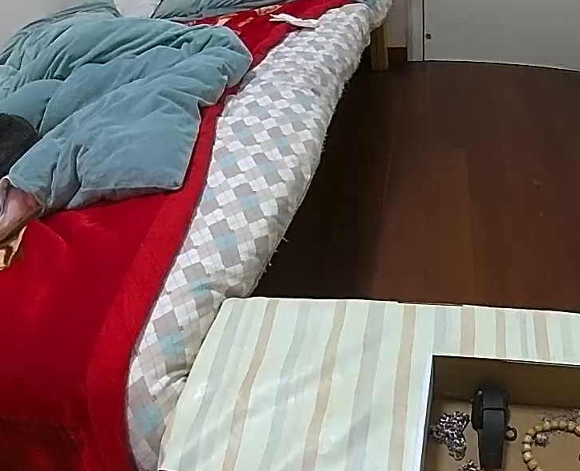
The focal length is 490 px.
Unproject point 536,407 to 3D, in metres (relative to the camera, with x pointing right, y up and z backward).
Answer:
(0.231, -0.158, -0.401)

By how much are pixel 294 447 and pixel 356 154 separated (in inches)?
51.79

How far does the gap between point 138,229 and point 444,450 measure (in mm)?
483

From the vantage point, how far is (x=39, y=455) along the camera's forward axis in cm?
56.2

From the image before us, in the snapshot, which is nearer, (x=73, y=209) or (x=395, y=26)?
(x=73, y=209)

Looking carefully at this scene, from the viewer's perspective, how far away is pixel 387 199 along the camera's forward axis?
55.89 inches

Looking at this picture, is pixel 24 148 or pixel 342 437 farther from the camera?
pixel 24 148

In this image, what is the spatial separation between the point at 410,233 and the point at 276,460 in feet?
3.131

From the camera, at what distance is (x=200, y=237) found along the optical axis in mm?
663

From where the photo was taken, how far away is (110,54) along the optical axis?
3.347 feet

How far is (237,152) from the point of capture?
816 millimetres

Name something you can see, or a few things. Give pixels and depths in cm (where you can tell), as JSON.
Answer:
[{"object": "black wristband", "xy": [488, 429], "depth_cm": 35.7}, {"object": "wooden bead bracelet", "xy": [561, 453]}, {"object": "tangled silver chain", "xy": [448, 433]}, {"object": "bed", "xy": [9, 317], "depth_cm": 59.2}, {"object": "striped cloth", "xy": [314, 381], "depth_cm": 48.0}, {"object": "blue quilt", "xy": [121, 116], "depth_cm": 79.4}]

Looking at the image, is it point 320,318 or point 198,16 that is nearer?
point 320,318

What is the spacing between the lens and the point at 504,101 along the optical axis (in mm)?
1837

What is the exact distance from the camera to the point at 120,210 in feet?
2.354

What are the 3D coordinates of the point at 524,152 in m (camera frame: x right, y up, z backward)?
(0.765, 0.316, -1.526)

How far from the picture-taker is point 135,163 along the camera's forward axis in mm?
733

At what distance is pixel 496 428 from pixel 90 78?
101.1cm
